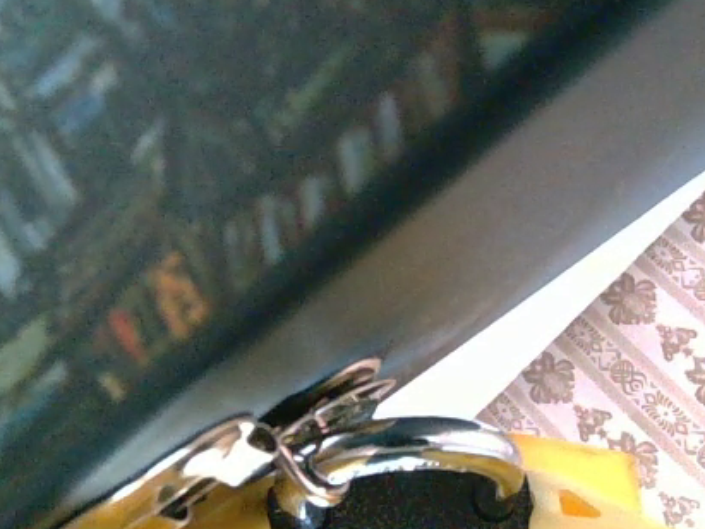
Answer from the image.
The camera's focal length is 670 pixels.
- Quick one: depth of pixel 403,471?
- Roughly 7 cm.
- Compute the norm of the vector from pixel 695,443 to pixel 409,134.
- I get 83 cm.
- Find the distance between pixel 228,356 and pixel 403,471.
- Roughly 3 cm.
